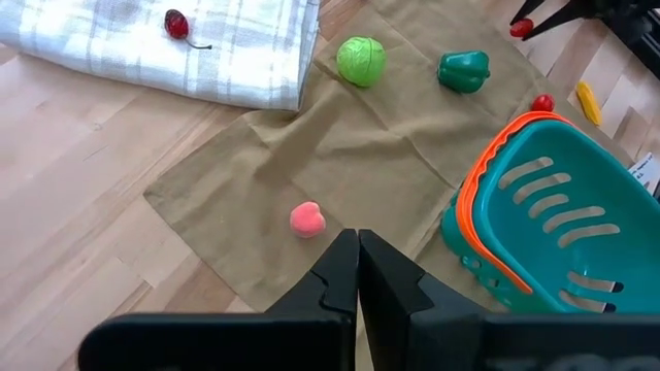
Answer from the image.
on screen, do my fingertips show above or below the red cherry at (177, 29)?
In the picture, the fingertips are below the red cherry at (177, 29).
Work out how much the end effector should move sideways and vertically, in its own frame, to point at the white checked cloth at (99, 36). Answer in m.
Move 0.209 m to the left and 0.081 m up.
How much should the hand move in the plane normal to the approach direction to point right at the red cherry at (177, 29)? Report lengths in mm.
In the gripper's own frame, pointing the fingers straight at the red cherry at (177, 29) calls for a shift of 149 mm to the left and 88 mm up.
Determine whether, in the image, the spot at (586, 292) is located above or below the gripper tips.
In the image, the spot at (586, 292) is below the gripper tips.
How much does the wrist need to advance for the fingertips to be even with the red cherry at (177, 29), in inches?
Approximately 9.0 in.
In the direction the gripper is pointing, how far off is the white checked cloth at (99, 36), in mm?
Looks like 211 mm.
